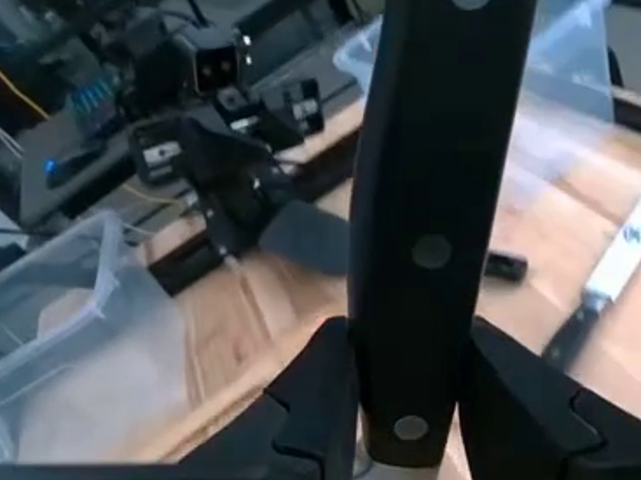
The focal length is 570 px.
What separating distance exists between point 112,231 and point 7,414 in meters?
0.195

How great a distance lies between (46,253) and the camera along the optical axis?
65.7 cm

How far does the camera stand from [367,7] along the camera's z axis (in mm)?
3357

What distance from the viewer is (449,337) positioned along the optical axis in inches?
3.54

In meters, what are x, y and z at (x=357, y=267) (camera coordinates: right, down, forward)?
(0.006, 0.004, 0.089)

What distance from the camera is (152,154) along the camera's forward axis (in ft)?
1.574

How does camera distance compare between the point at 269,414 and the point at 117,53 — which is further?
the point at 117,53

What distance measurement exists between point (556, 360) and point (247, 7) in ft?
3.104

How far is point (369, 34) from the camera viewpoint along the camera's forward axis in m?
0.644

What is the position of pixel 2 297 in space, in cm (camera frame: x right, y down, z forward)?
(-36.5, 6.6, 67.2)

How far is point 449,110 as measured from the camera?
7.5 cm

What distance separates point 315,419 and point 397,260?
28mm

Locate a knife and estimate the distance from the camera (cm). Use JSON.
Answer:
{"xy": [423, 154], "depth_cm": 7.8}

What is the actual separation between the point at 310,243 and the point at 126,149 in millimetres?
668

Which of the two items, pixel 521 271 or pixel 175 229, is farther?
pixel 175 229

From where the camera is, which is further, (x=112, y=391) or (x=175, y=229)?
(x=175, y=229)

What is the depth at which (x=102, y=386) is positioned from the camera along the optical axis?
0.554m

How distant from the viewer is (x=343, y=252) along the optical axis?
604 mm
